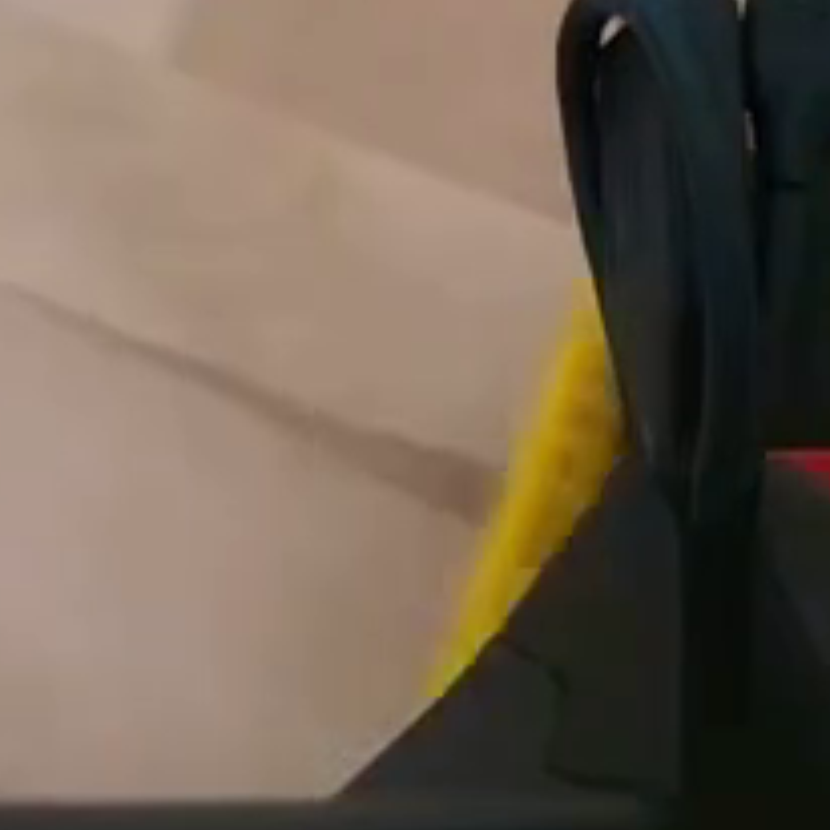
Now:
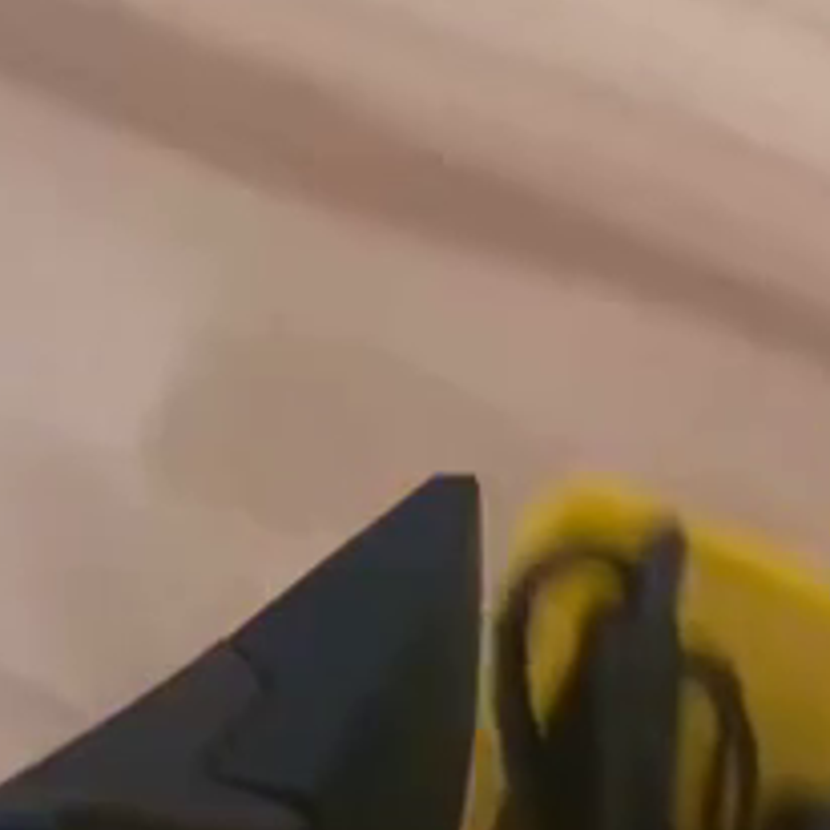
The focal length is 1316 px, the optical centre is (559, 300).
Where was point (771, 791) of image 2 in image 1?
out of view
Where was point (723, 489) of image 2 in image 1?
out of view
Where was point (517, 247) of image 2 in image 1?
out of view
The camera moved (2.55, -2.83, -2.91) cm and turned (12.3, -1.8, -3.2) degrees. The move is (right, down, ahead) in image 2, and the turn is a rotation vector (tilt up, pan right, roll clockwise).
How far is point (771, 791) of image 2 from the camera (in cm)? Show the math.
Same point in image 1: out of view, so can't triangulate
Depth by eye ≈ 21.7 cm
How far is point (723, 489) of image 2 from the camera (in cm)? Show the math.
Same point in image 1: out of view, so can't triangulate
Depth by eye ≈ 27.0 cm
